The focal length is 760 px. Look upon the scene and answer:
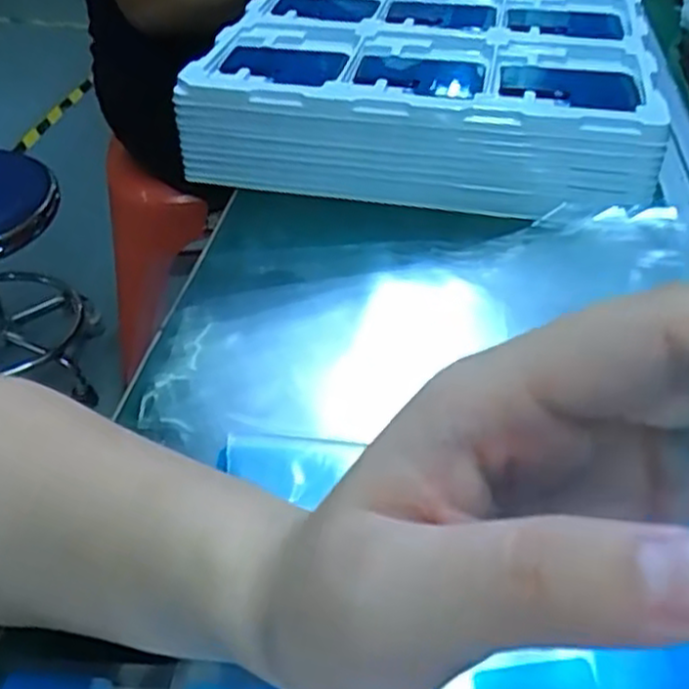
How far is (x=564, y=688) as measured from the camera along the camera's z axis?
230 mm

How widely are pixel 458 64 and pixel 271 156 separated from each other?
0.536ft

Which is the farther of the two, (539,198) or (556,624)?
(539,198)

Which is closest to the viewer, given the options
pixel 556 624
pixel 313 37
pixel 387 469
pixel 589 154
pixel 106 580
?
pixel 556 624

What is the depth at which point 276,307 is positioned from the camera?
1.444 ft

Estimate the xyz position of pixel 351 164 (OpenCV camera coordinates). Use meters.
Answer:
(0.005, -0.121, 0.511)

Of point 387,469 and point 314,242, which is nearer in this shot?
point 387,469

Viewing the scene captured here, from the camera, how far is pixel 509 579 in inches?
4.54

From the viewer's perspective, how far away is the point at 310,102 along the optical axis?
49.5 cm

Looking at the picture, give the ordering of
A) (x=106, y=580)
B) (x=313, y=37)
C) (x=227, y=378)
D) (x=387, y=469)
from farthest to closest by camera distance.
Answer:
1. (x=313, y=37)
2. (x=227, y=378)
3. (x=106, y=580)
4. (x=387, y=469)

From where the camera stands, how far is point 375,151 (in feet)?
1.649

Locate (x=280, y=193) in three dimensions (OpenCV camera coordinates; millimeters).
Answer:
(-45, -107, 537)

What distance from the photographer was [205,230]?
1071 mm

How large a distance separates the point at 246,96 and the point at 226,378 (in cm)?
21.0

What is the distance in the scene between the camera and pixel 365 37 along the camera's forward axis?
566 mm

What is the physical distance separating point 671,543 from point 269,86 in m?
0.452

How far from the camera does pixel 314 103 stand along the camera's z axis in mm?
494

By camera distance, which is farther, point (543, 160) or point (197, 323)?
point (543, 160)

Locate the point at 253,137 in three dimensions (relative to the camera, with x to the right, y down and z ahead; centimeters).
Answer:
(-6.2, -14.1, 51.3)

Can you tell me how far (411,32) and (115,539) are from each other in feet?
1.603

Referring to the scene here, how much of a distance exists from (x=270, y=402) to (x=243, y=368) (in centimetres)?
3.4

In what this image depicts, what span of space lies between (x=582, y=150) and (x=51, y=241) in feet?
3.939

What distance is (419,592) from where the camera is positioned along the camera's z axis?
0.124 m
